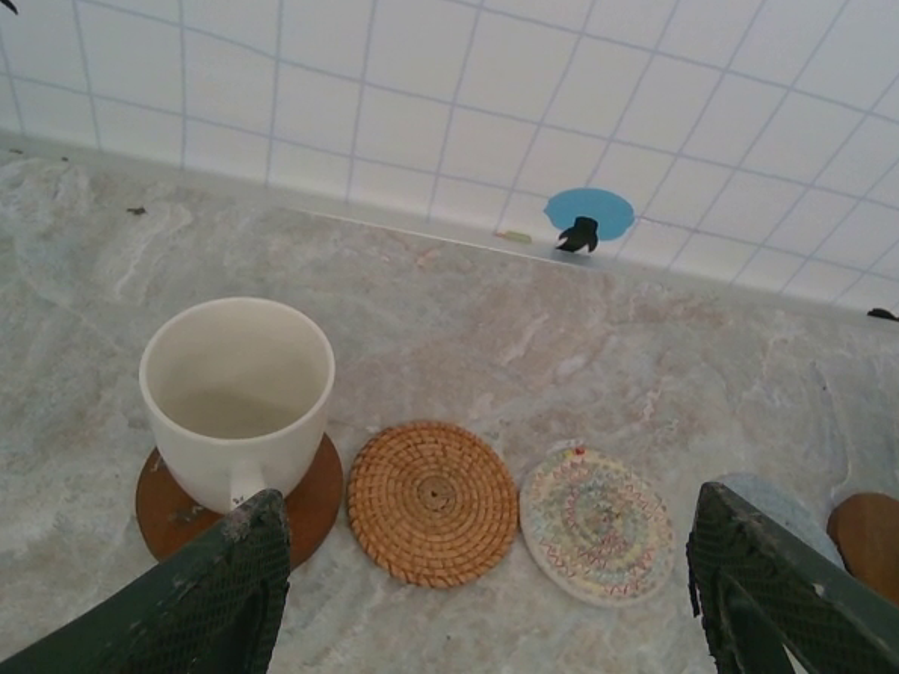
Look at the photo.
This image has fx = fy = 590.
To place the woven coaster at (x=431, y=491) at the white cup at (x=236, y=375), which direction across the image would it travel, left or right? left
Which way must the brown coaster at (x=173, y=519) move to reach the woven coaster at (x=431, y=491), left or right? right
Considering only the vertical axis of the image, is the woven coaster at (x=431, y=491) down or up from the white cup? down
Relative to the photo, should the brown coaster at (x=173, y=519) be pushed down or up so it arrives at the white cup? up
